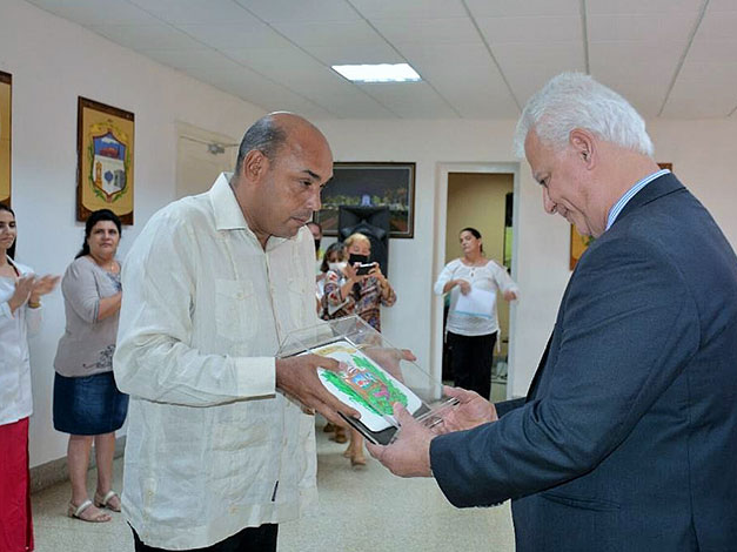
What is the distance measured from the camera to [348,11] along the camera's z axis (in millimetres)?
4279

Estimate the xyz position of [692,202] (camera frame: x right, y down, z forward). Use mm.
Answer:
(567, -128, 1320)

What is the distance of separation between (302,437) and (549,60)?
399cm

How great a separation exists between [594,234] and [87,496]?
12.0ft

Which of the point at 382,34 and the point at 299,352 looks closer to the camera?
the point at 299,352

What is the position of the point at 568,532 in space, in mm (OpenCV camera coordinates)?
(344, 442, 1305)

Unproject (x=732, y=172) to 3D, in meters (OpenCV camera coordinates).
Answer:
(3.41, -0.97, 7.05)

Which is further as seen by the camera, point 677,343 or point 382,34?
point 382,34

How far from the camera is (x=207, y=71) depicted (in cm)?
596

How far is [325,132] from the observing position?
8081 mm

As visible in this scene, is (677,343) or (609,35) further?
(609,35)

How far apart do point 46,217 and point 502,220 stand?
7.07 m

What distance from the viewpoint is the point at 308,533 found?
405cm

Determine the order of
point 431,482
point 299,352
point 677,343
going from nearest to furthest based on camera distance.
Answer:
point 677,343, point 299,352, point 431,482

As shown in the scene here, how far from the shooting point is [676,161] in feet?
23.5

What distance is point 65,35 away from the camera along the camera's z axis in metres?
4.71

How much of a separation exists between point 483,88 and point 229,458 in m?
5.02

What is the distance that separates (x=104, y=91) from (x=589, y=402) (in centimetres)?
467

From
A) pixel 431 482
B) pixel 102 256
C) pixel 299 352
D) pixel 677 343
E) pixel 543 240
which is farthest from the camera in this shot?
pixel 543 240

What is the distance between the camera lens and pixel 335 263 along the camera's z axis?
5902mm

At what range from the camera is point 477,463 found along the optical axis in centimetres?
128

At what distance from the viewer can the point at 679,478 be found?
121 cm

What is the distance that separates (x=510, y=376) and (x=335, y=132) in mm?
3113
